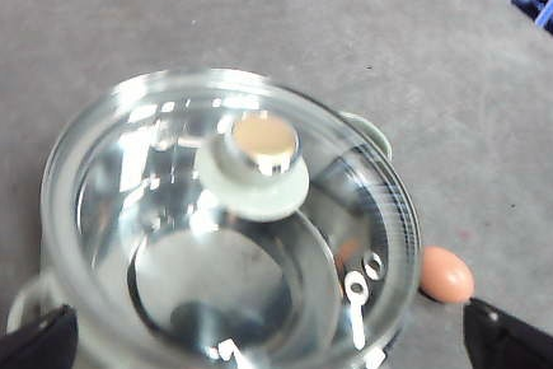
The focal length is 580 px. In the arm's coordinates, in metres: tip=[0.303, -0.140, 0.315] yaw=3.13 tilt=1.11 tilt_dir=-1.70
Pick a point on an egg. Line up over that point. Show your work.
Egg: at (446, 279)
Where the gripper would land: below the picture
Offset right in the picture ≈ 0.219 m
Offset up in the picture ≈ 0.224 m
Picture right, in the arm's axes = (cos(yaw), sin(yaw)) = (cos(3.13), sin(3.13)) = (-1.000, 0.012)
Picture up, in the arm's axes = (-sin(yaw), cos(yaw)) = (-0.012, -1.000)
Move = offset right × picture right + offset up × picture up = 0.219 × (-1.000, 0.012) + 0.224 × (-0.012, -1.000) = (-0.222, -0.221) m
Target = tip + move = (0.303, -0.140) + (-0.222, -0.221) = (0.081, -0.361) m
Length of the move = √((-0.222)² + (-0.221)²) = 0.313 m
Already lined up (within 0.02 m)? 0.313 ≥ 0.02, so no
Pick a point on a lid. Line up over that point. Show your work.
Lid: at (232, 232)
Where the gripper would land: below the picture
Offset right in the picture ≈ 0.026 m
Offset up in the picture ≈ 0.243 m
Picture right, in the arm's axes = (cos(yaw), sin(yaw)) = (cos(3.13), sin(3.13)) = (-1.000, 0.012)
Picture up, in the arm's axes = (-sin(yaw), cos(yaw)) = (-0.012, -1.000)
Move = offset right × picture right + offset up × picture up = 0.026 × (-1.000, 0.012) + 0.243 × (-0.012, -1.000) = (-0.029, -0.243) m
Target = tip + move = (0.303, -0.140) + (-0.029, -0.243) = (0.274, -0.383) m
Length of the move = √((-0.029)² + (-0.243)²) = 0.245 m
Already lined up (within 0.02 m)? 0.245 ≥ 0.02, so no
